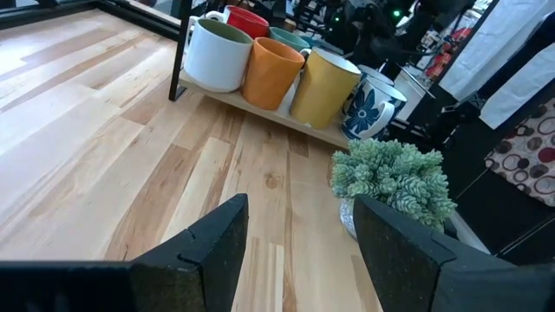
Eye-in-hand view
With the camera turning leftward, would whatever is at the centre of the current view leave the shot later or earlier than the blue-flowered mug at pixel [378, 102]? Later.
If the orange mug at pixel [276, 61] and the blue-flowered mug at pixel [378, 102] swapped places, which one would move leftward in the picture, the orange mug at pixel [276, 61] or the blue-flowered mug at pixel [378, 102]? The blue-flowered mug.
